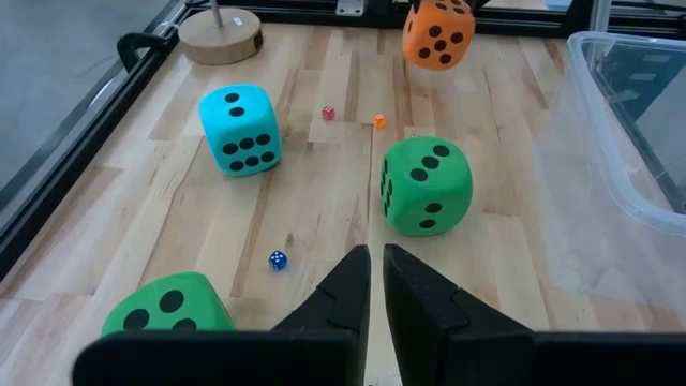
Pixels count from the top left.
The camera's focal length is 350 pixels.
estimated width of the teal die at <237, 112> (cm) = 8
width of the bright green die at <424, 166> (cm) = 9
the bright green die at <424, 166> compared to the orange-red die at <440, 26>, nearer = bright green die
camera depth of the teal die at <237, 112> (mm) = 387
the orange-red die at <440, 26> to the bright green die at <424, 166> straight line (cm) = 23
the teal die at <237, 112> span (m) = 0.11
